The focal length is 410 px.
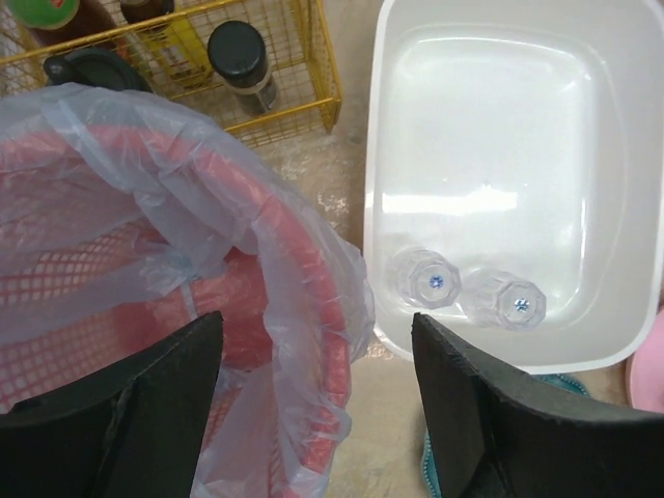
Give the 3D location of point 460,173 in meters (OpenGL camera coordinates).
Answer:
(0.130, 0.084, -0.433)

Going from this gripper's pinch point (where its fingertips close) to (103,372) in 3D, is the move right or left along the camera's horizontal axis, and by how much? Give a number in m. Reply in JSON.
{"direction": "left", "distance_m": 0.045}

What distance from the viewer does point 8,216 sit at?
0.22 meters

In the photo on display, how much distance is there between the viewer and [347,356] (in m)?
0.21

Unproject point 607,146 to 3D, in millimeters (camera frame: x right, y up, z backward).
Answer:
(282, 111, -420)

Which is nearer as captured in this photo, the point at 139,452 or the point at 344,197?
the point at 139,452

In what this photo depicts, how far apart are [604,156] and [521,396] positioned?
44.8 cm

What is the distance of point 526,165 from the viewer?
1.431ft

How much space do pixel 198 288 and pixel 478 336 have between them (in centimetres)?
29.4

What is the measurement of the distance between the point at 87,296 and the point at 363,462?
12.69 inches

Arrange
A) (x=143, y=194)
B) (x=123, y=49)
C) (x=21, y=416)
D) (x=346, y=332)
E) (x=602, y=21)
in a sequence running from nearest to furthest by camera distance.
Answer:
1. (x=21, y=416)
2. (x=346, y=332)
3. (x=143, y=194)
4. (x=123, y=49)
5. (x=602, y=21)

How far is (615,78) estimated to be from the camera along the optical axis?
408 millimetres

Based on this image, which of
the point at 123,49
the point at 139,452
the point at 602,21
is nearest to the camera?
the point at 139,452

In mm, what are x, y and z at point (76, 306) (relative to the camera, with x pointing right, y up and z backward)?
(-206, -43, -315)

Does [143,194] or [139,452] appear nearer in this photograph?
[139,452]

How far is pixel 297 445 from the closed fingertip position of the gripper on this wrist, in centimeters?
10.7

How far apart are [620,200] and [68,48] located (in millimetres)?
490

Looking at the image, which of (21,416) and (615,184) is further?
(615,184)

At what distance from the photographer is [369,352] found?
1.433 feet

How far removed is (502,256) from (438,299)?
0.12m

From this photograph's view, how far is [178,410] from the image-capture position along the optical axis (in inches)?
4.15

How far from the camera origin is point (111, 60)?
0.864ft

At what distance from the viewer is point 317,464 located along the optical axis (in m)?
0.21

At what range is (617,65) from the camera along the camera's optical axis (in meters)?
0.40

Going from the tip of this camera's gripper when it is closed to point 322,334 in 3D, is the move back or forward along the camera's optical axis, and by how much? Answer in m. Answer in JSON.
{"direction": "forward", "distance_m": 0.064}

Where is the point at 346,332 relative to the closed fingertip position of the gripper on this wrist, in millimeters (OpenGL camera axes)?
(12, -18, -64)

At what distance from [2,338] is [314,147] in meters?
0.30
